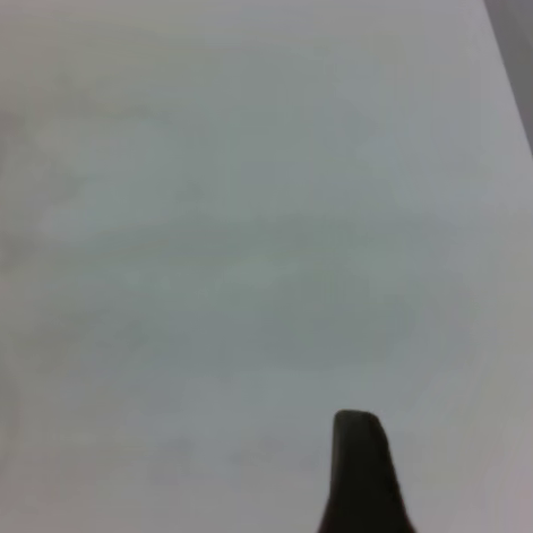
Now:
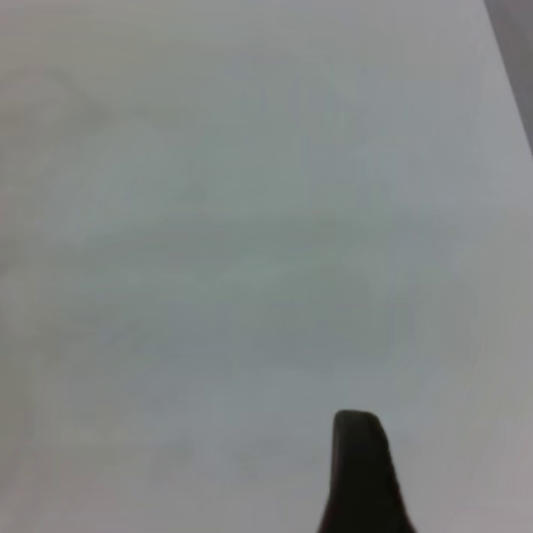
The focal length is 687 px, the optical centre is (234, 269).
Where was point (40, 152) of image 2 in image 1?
[42, 148]
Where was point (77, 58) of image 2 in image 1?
[80, 54]
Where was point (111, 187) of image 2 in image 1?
[113, 183]
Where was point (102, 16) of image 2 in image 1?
[105, 12]
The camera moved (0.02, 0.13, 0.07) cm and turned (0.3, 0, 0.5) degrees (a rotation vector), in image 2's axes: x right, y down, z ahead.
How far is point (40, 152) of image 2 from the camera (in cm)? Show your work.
Same point in image 1: (42, 148)
Lens distortion: small
Corrected for the turn = (42, 148) rotated by (-0.3, 0, -0.5) degrees = (41, 153)
Parallax in x = 41 - 40 = 1 px, too small to triangulate
Estimated depth ≈ 50.6 cm
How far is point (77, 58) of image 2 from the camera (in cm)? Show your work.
Same point in image 1: (80, 54)
Lens distortion: small
Corrected for the turn = (80, 54) rotated by (-0.3, 0, -0.5) degrees = (78, 59)
Parallax in x = 78 - 77 = 1 px, too small to triangulate
Estimated depth ≈ 54.9 cm
